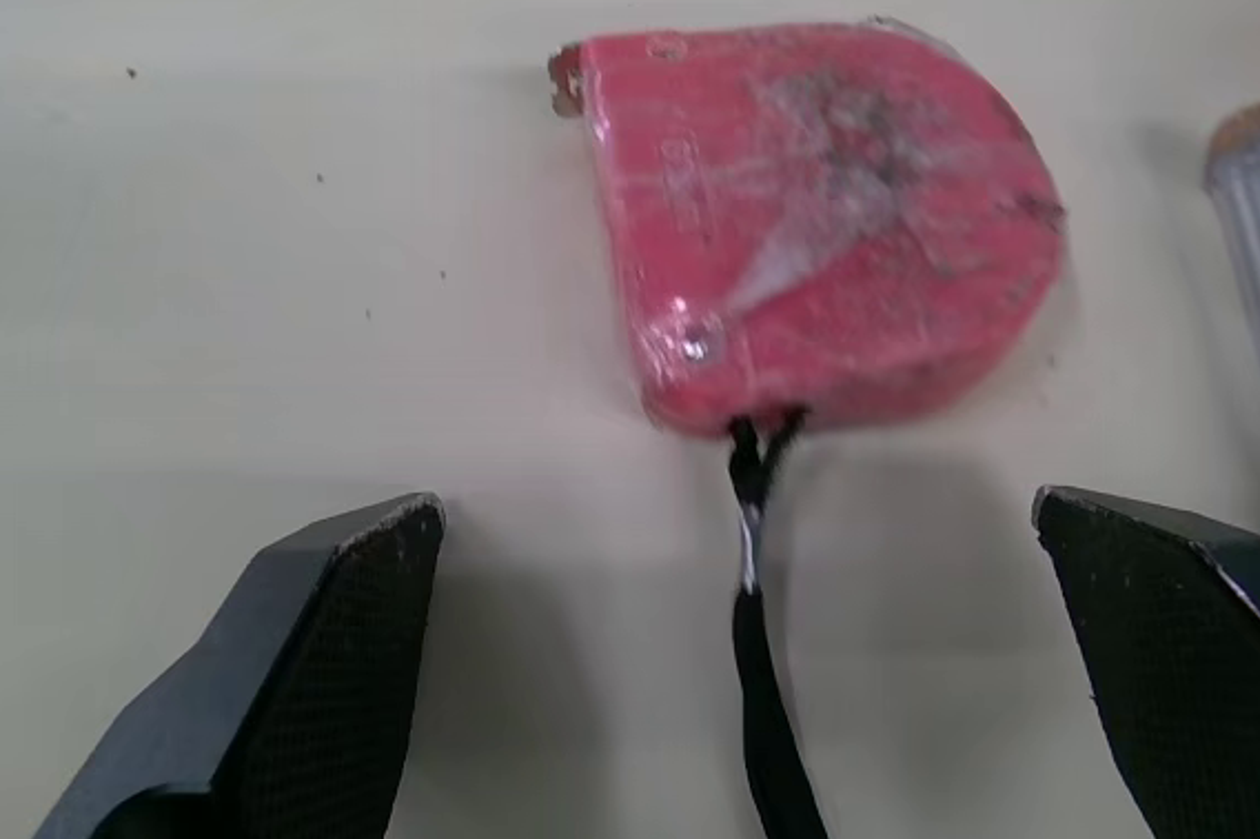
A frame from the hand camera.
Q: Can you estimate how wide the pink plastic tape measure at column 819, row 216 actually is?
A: Measured across, the pink plastic tape measure at column 819, row 216 comes to 57 mm.
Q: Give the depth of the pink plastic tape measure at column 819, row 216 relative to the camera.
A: The photo places the pink plastic tape measure at column 819, row 216 at a depth of 103 mm.
